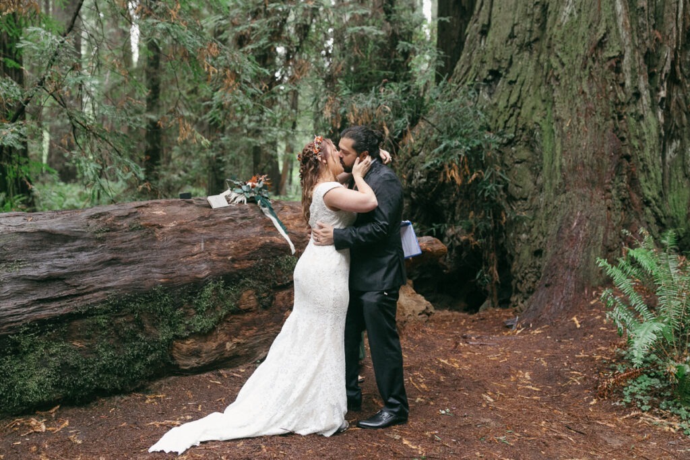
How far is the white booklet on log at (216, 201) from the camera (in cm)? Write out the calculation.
Opposite edges: (208, 203), (226, 199)
Real size ≈ 21.1 cm
Size in pixels = √((226 − 208)² + (203 − 199)²) = 18 px
Focal length ≈ 530 px
Distance = focal length × real size ÷ size in pixels = 530 × 21.1 ÷ 18 = 621.3 cm
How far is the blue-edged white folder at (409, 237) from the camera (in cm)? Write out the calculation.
Opposite edges: (406, 220), (413, 257)
Real size ≈ 36.4 cm
Size in pixels = √((413 − 406)² + (257 − 220)²) = 38 px
Distance = focal length × real size ÷ size in pixels = 530 × 36.4 ÷ 38 = 507.7 cm
